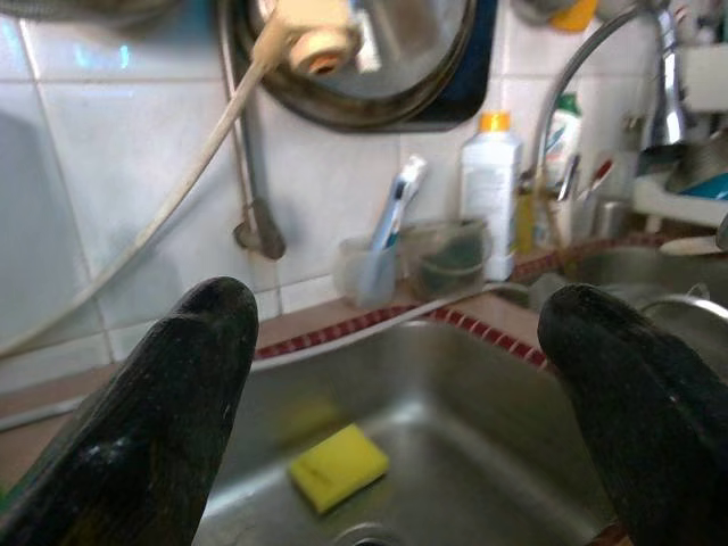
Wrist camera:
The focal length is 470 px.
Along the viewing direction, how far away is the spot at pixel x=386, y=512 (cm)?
The depth is 47.9 cm.
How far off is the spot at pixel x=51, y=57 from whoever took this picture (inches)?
Its depth is about 14.9 in.
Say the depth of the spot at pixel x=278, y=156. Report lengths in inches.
20.1 in or so.
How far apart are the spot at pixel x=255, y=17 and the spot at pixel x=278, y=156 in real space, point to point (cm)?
Around 14.0 cm.
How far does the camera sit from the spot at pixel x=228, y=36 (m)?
0.422 m from the camera.
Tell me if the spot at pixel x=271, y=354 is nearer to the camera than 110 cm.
yes
